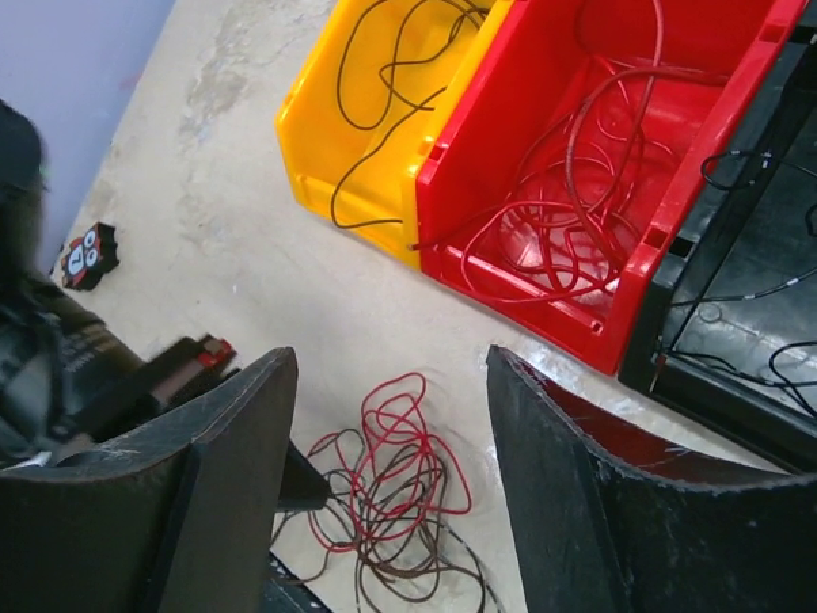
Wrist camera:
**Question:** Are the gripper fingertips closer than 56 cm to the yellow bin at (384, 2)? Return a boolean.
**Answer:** true

